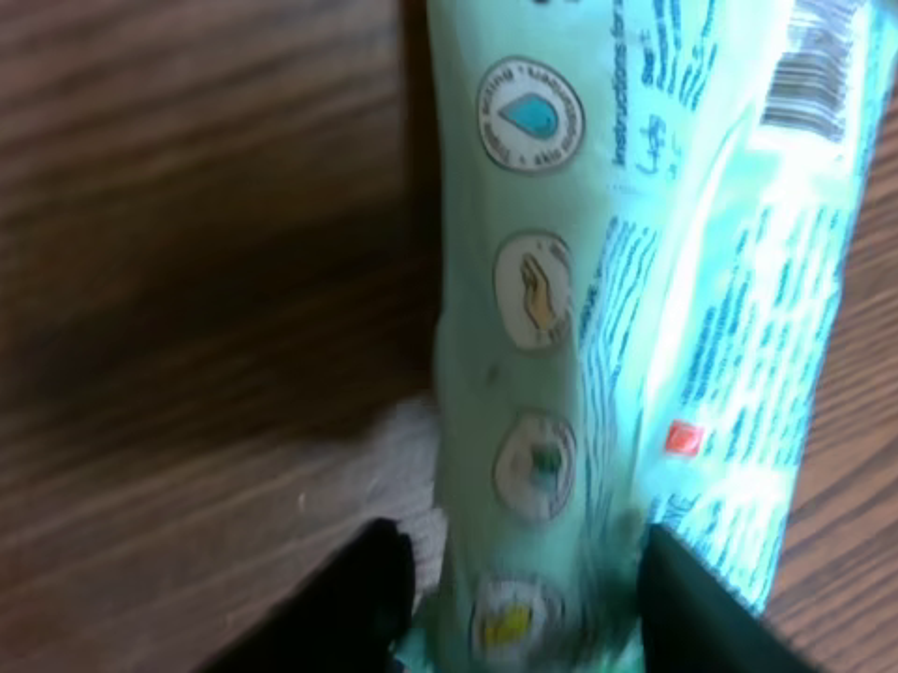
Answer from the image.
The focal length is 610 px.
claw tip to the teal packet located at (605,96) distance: 0.07 meters
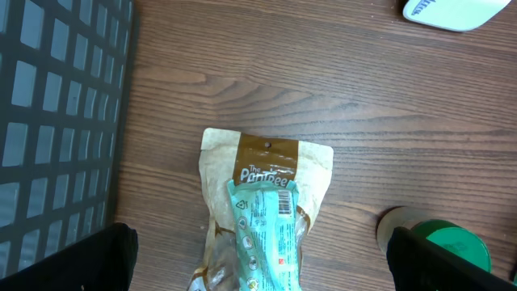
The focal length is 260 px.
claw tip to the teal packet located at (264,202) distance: 0.17 meters
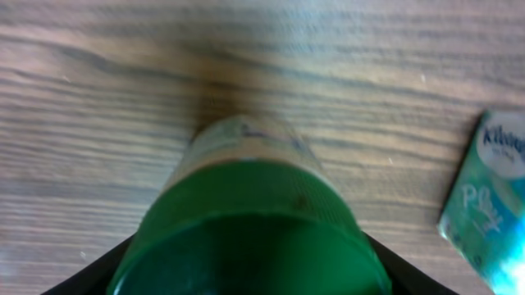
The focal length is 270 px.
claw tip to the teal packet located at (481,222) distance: 0.11 meters
